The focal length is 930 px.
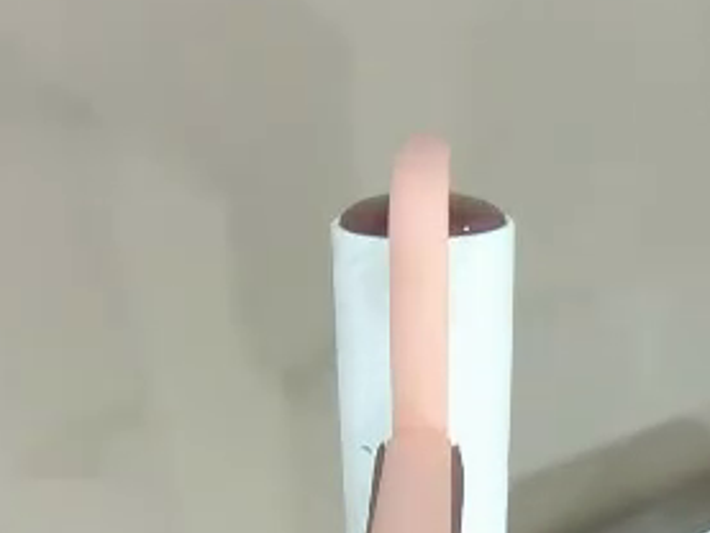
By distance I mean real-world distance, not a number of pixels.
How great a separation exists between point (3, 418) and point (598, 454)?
250 mm

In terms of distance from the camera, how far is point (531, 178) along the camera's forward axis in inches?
14.38

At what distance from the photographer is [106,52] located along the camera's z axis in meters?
0.294

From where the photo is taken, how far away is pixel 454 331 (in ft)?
0.661

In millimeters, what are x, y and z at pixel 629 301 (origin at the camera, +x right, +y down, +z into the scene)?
(119, 14, 393)

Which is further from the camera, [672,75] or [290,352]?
[672,75]

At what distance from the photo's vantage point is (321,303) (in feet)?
1.097

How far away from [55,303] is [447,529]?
0.186 m

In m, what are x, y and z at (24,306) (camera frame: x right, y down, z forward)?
(-0.108, 0.011, 0.291)

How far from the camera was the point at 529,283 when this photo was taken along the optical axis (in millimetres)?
369

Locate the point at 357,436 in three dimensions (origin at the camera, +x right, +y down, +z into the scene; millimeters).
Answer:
(1, 40, 219)

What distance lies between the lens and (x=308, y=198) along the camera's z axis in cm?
32.8

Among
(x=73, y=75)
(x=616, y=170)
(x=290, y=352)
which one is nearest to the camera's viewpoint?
(x=73, y=75)

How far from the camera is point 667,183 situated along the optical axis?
0.395m

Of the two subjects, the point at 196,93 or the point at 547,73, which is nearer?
the point at 196,93

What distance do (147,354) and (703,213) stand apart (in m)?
0.254

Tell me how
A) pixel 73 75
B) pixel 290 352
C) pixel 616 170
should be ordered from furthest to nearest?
pixel 616 170, pixel 290 352, pixel 73 75

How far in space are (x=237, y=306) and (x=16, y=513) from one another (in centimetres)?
10.5

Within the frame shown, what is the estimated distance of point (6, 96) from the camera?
0.926 feet

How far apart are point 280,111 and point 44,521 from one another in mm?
163

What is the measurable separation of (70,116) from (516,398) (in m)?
0.206

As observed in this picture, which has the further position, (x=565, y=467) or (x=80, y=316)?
(x=565, y=467)

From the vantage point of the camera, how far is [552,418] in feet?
1.254
